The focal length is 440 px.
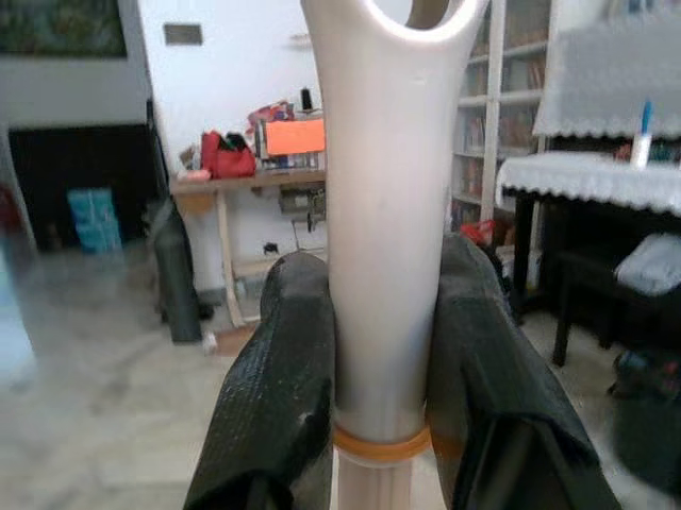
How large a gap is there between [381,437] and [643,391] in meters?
1.204

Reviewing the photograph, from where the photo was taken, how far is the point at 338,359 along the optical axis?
0.278 ft

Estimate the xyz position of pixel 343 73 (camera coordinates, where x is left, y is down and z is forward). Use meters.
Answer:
(0.000, -0.027, 0.064)

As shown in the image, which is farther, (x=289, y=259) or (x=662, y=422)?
(x=662, y=422)

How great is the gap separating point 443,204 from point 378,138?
0.69 inches

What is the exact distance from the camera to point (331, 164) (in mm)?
73

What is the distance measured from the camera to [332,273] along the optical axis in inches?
3.11

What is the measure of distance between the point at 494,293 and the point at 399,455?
3.8 centimetres

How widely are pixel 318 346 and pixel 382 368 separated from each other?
0.056ft

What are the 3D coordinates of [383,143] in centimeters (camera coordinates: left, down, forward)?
(-0.6, -1.7, 6.6)

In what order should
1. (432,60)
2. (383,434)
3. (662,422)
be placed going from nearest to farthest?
(432,60) < (383,434) < (662,422)

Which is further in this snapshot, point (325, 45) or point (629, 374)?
point (629, 374)

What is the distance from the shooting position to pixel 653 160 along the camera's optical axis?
1330 millimetres

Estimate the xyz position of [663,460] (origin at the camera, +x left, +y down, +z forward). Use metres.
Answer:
(-0.727, 0.467, 0.981)

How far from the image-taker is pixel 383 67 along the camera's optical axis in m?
0.062

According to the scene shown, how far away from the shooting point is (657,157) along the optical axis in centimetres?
132.8

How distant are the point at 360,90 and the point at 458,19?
0.059ft

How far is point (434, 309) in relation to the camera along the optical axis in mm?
81

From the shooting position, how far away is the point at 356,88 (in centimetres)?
6.4

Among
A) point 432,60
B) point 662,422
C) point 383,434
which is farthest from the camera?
point 662,422

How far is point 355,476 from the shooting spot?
0.324ft

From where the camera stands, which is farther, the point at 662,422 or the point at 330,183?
the point at 662,422
